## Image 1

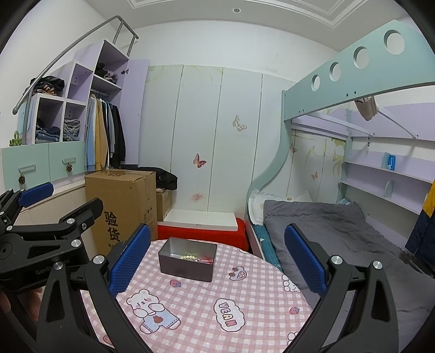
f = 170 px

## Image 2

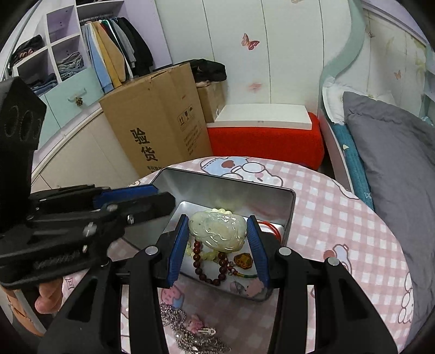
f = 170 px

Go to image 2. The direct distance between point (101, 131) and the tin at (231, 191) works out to 0.9 metres.
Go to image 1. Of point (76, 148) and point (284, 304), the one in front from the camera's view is point (284, 304).
